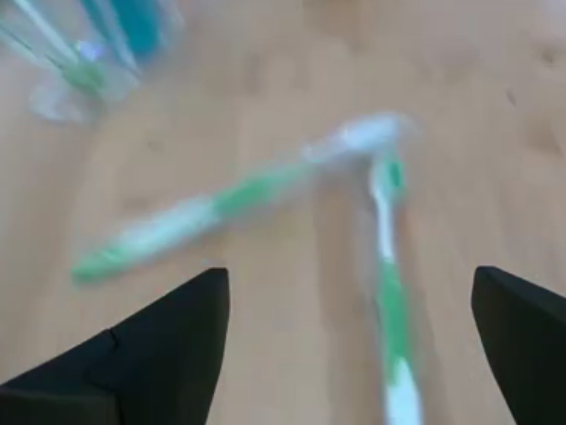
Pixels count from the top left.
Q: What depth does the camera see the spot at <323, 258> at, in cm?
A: 24.5 cm
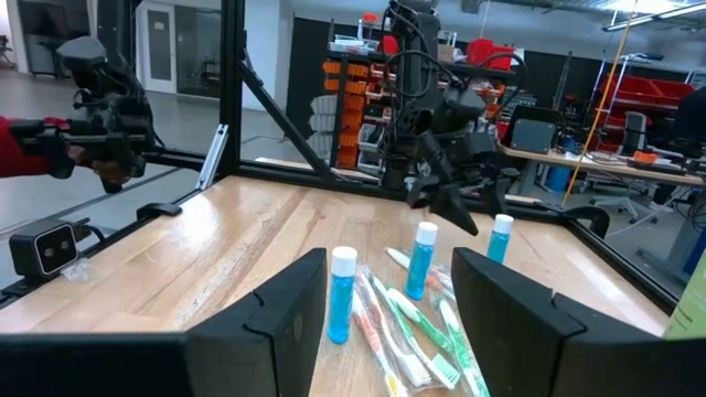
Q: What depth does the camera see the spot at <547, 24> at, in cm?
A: 463.5 cm
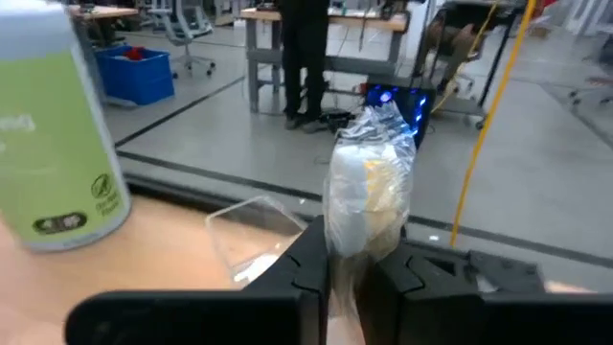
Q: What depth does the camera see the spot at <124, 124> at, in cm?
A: 244.9 cm
